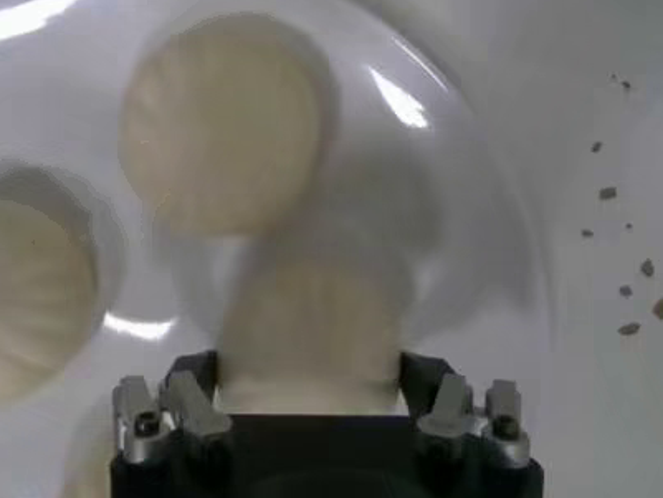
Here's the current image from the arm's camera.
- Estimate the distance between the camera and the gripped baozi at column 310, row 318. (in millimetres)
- around 227 mm
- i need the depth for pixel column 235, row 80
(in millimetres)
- around 202 mm
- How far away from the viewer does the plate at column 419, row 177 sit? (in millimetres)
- around 234 mm
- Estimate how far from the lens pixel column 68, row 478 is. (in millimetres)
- around 230 mm
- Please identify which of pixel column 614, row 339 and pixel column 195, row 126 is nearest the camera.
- pixel column 195, row 126
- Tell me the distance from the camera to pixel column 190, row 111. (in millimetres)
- around 200 mm
